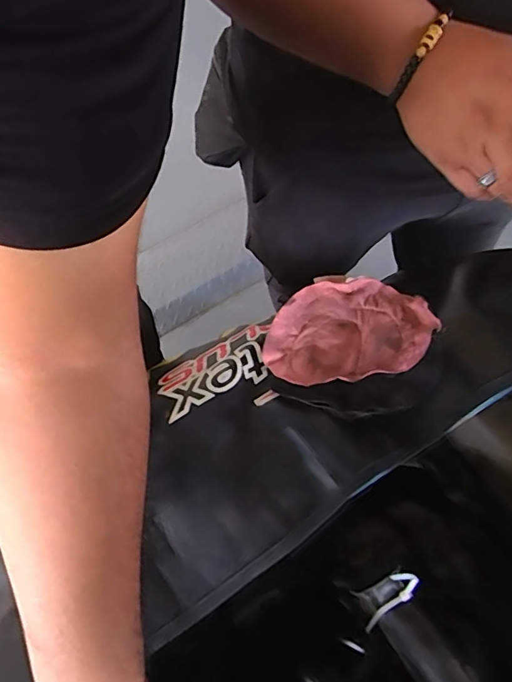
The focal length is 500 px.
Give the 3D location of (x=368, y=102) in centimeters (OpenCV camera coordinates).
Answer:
(9.8, -20.9, 43.3)

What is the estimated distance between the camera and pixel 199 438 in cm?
47.5

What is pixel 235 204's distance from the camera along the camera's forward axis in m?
1.452

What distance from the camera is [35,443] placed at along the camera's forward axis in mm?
261

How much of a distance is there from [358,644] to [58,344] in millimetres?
422

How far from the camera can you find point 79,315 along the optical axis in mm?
235

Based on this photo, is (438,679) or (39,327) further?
(438,679)

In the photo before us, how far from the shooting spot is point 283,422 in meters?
0.482

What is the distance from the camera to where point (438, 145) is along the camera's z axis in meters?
0.365

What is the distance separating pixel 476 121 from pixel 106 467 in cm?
32.6

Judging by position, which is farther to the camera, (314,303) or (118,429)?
(314,303)

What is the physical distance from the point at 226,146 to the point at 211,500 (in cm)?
40.2

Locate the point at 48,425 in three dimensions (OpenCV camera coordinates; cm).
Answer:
(-10.9, 4.4, 25.9)

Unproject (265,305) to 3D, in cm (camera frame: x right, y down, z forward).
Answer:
(2.7, -10.1, 139.4)

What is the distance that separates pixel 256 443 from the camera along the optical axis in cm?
47.1

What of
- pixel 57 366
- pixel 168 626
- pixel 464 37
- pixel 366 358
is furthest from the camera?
pixel 366 358

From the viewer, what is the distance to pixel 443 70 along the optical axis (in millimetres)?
352

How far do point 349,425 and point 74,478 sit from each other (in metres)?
0.274

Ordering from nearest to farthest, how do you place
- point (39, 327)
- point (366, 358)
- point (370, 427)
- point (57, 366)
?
point (39, 327), point (57, 366), point (370, 427), point (366, 358)

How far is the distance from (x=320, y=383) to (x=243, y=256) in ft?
3.251

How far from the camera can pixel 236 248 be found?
1449 mm

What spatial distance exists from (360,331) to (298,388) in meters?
0.099

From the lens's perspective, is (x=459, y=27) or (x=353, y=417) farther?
(x=353, y=417)
